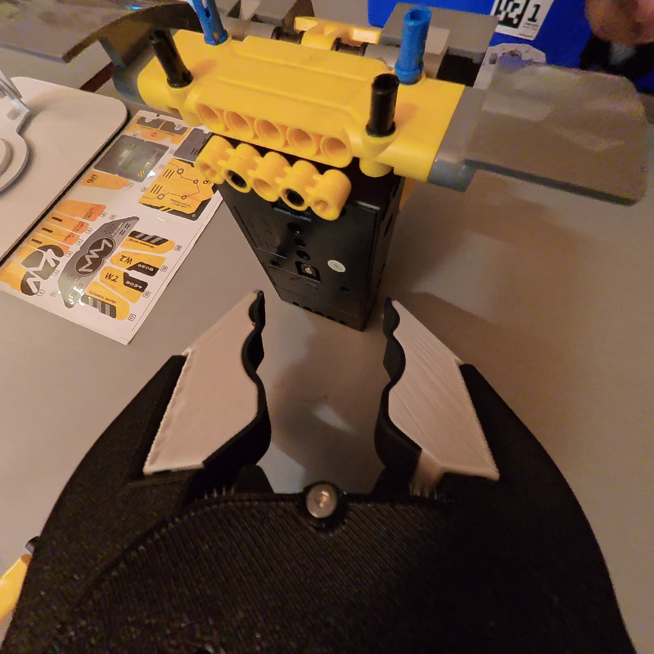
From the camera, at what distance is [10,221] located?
21.0 centimetres

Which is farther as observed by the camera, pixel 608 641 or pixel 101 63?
pixel 101 63

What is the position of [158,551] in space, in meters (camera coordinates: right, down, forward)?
(-0.028, 0.037, 0.045)

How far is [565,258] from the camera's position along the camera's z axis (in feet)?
0.574

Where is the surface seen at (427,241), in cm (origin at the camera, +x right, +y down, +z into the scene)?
(6.9, -5.8, 18.6)

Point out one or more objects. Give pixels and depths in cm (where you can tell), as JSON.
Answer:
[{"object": "sticker sheet", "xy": [99, 226], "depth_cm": 20.8}, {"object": "blue bin", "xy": [465, 6]}]

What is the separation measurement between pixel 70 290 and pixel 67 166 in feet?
0.395

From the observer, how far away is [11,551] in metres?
0.138

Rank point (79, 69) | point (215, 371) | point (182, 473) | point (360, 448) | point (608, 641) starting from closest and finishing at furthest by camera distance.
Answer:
1. point (608, 641)
2. point (182, 473)
3. point (215, 371)
4. point (360, 448)
5. point (79, 69)

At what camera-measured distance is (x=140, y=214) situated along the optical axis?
8.26 inches

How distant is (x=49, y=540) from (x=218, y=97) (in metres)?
0.094

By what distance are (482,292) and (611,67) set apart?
178mm

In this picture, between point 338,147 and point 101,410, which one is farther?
point 101,410

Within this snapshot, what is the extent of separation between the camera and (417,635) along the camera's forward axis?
0.038 metres

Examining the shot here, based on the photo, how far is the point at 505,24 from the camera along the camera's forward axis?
0.224 m

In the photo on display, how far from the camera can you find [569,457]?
138 mm

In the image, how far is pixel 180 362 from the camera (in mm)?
88

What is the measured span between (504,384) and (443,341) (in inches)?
1.54
